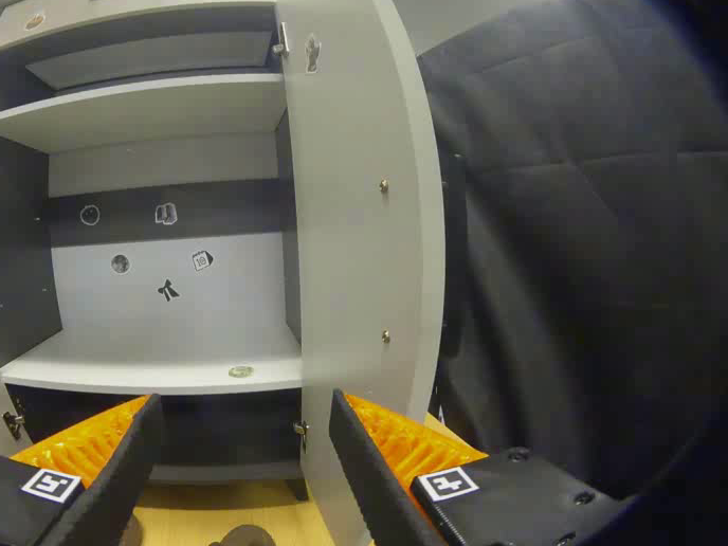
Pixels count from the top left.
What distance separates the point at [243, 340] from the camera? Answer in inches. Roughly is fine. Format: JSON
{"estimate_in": 21}
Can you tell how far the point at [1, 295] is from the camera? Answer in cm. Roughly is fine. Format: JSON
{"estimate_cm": 28}
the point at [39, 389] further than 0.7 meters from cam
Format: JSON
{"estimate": false}
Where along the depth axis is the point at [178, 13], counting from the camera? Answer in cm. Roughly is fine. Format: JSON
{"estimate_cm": 30}
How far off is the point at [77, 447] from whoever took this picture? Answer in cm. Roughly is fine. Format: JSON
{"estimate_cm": 7}
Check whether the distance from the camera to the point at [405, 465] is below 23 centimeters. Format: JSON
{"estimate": true}
